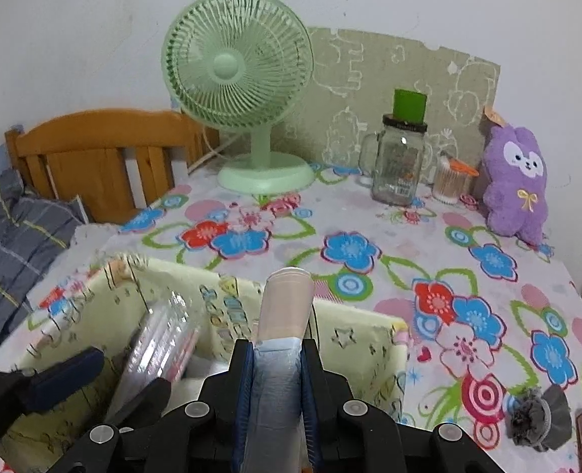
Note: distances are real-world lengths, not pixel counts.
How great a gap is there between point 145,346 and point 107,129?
736mm

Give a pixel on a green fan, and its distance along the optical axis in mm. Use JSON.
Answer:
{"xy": [241, 92], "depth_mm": 380}

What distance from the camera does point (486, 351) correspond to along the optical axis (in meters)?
0.248

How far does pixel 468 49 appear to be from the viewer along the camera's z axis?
42.8 centimetres

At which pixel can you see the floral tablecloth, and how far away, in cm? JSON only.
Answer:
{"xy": [452, 279], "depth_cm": 33.9}

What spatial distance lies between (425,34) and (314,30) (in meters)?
0.207

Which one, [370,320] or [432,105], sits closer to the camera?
[370,320]

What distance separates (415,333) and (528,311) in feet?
0.589

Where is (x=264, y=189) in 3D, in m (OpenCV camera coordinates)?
(-0.043, -0.077, 0.502)

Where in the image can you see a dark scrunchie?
(538, 417)

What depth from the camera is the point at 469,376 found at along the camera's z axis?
226 millimetres

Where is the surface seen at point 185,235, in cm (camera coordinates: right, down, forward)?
(-14.0, -0.3, 39.7)

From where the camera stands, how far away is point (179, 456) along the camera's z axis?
54mm

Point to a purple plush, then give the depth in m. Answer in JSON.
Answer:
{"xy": [518, 183], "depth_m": 0.415}

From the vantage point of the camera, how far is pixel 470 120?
499 millimetres

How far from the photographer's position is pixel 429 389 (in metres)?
0.219

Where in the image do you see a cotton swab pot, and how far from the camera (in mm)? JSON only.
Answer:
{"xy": [450, 181], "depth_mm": 497}

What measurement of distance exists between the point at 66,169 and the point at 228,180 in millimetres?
686

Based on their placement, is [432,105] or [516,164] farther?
[432,105]

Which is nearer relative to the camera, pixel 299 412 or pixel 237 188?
pixel 299 412

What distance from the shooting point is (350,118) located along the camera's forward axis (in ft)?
1.882

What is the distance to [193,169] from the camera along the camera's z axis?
0.649m
